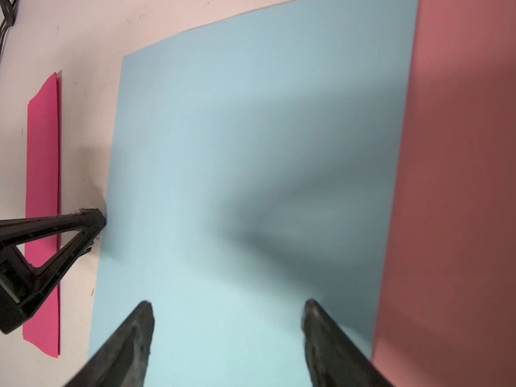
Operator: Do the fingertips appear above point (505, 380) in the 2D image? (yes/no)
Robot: Yes.
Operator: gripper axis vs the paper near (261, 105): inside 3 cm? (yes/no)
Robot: No.
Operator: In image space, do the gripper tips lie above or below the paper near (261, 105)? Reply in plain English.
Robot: In the 2D image, the gripper tips are below the paper near (261, 105).
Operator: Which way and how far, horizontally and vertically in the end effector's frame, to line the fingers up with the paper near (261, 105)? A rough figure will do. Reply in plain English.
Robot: It's 1 cm to the right and 7 cm up.
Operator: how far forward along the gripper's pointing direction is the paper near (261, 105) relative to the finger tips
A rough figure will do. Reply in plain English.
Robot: 7 cm or so.
